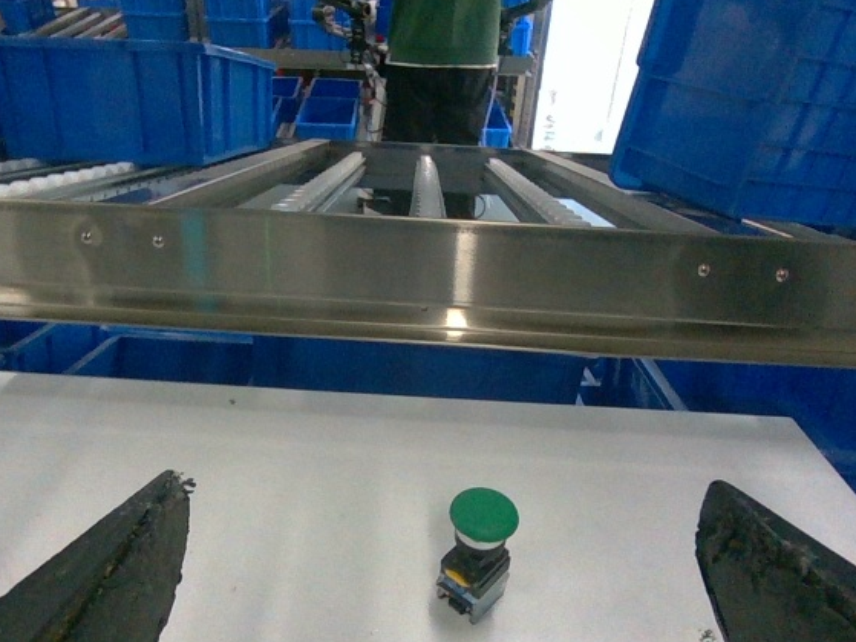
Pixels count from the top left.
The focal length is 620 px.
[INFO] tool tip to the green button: 0.252 m.
